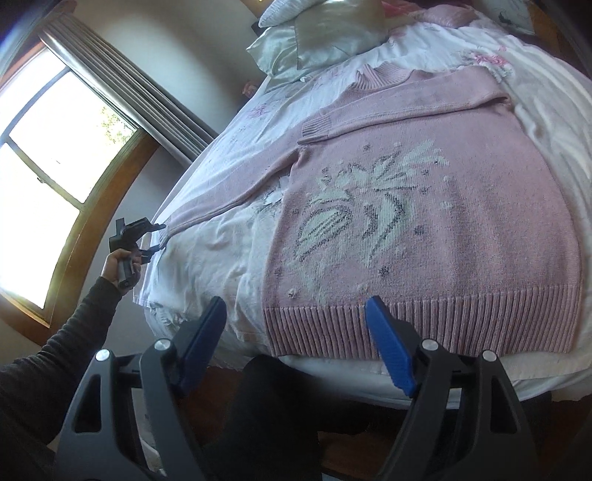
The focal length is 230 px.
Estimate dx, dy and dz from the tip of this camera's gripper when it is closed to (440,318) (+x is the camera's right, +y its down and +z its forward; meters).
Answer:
(0.142, 0.040, 0.056)

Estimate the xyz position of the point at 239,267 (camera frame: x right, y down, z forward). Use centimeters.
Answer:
(-10.1, 4.5, 39.0)

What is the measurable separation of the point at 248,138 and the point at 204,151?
0.318 m

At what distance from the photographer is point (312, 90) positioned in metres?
0.652

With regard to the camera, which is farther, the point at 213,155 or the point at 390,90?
the point at 213,155

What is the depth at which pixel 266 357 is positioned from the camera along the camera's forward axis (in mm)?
369

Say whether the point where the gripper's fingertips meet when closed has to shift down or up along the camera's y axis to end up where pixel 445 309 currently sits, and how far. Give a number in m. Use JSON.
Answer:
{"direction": "down", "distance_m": 0.031}

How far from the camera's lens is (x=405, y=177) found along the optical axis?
0.271 meters

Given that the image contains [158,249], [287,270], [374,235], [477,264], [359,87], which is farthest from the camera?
[158,249]

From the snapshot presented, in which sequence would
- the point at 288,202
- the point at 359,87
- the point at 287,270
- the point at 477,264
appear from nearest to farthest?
the point at 477,264
the point at 287,270
the point at 288,202
the point at 359,87

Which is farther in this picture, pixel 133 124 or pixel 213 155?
pixel 133 124

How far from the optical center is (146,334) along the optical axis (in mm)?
986

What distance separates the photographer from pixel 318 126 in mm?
453

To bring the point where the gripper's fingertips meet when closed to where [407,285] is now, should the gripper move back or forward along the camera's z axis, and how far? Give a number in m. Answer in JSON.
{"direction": "forward", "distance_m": 0.083}

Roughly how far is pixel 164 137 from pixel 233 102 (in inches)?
38.90

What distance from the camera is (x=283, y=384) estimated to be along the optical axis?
316 millimetres

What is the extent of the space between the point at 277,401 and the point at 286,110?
30.11 inches

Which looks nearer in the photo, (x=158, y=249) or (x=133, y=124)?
(x=158, y=249)

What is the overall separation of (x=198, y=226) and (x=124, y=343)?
0.987 m

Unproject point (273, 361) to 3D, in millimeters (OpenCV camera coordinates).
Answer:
(-41, 209, 357)

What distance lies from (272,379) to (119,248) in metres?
0.443

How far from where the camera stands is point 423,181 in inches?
9.87

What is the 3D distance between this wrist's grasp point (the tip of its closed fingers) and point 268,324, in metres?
0.204

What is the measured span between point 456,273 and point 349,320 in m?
0.129

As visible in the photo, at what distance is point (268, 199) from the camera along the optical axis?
440 mm

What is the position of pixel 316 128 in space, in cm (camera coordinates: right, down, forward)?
(4.3, -24.9, 45.4)

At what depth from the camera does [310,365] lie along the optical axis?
0.961 feet
